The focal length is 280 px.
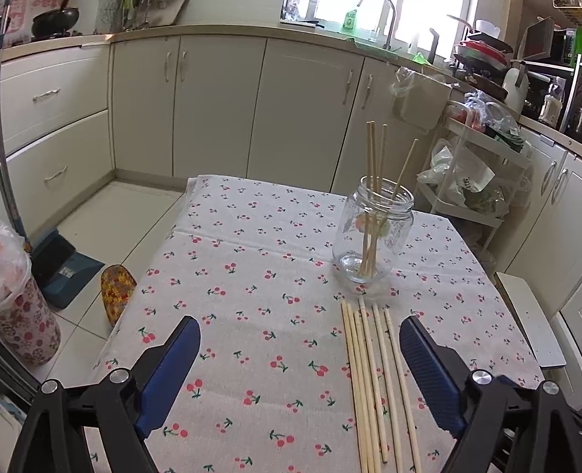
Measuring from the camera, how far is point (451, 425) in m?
0.057

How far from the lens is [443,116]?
84.0 centimetres

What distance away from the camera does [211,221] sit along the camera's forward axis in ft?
1.273

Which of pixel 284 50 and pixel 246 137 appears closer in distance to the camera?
pixel 284 50

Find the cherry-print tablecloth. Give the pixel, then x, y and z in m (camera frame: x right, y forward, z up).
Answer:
(233, 267), at (-0.068, 0.323, -0.036)

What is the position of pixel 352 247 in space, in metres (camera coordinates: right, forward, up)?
(0.072, 0.319, -0.013)

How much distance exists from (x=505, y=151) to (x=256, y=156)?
3.246 ft

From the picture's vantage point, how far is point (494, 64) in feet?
2.881

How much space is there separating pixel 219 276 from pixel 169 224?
87.6cm

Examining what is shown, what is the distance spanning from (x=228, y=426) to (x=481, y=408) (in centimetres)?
18.4

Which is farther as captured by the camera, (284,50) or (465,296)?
(284,50)

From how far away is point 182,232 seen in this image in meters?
0.354

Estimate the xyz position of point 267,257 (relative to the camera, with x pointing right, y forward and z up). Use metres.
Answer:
(-0.030, 0.348, -0.027)

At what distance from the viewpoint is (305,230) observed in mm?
416

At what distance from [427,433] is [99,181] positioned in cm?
152.6

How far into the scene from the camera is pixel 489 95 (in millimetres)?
835

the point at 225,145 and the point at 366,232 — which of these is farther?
the point at 225,145

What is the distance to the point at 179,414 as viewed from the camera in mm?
168
